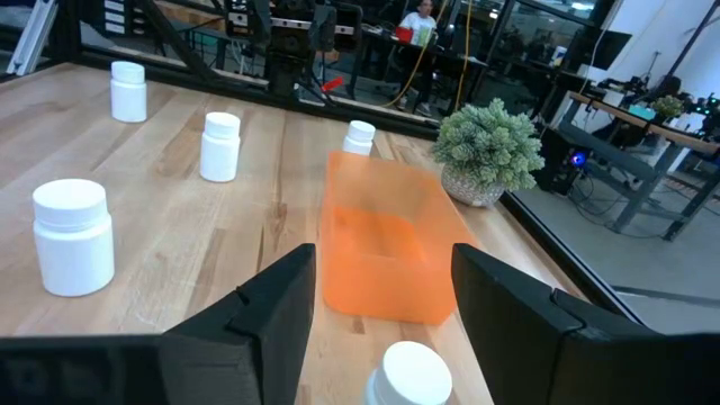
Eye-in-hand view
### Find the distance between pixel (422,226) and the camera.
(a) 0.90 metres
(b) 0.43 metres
(b)

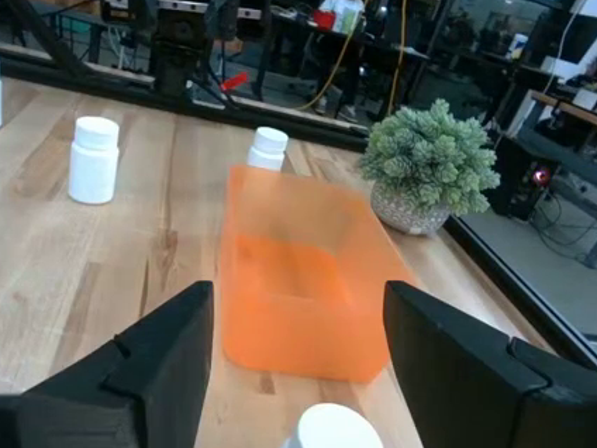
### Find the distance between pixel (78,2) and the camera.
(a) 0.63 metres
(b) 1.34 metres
(b)

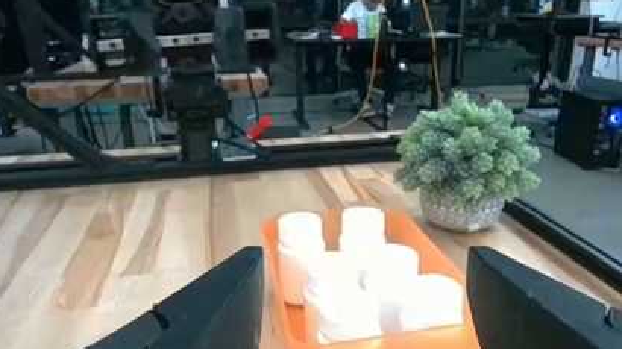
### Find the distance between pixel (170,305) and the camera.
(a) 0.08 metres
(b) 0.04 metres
(a)

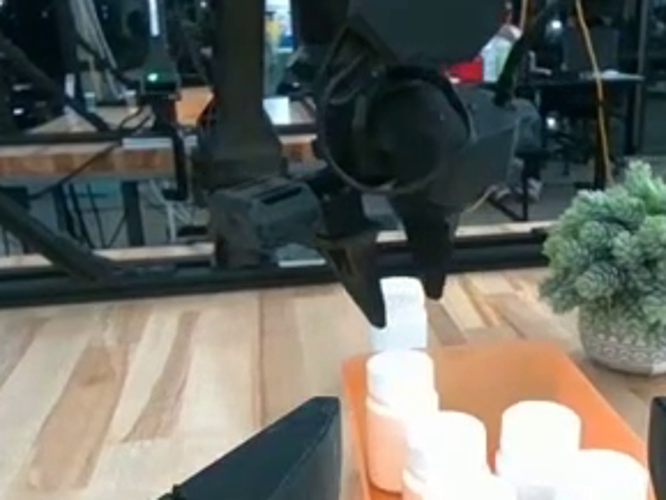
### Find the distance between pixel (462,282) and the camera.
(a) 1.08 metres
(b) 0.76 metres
(b)

